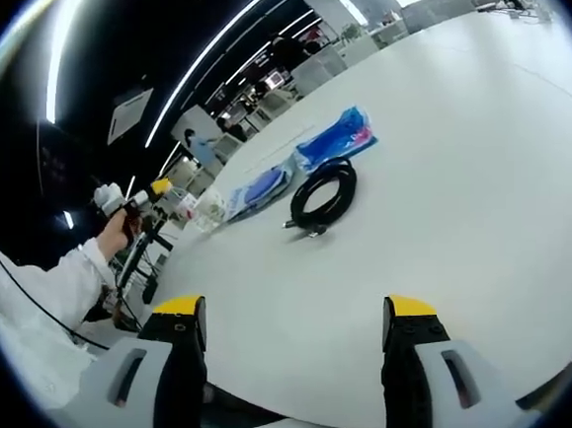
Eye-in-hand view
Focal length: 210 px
Question: the point at (198, 61) or the point at (449, 132) nearer to camera
Answer: The point at (449, 132).

Question: For the log: distance between the point at (260, 296) and the point at (198, 61)?
Answer: 4.787 meters.

Question: The point at (399, 288) vs the point at (286, 343): is the first one farther from the camera?
Answer: No.

Question: Guess how far the point at (413, 182) is from the lens.
Answer: 0.174 meters.

Question: How far does the camera sit from the point at (260, 296)?
Answer: 0.228 meters.

Question: what depth is the point at (207, 354) at
Answer: 0.213 meters.

Question: Say how far the point at (449, 132) is from the point at (286, 343).
Answer: 0.277 meters.

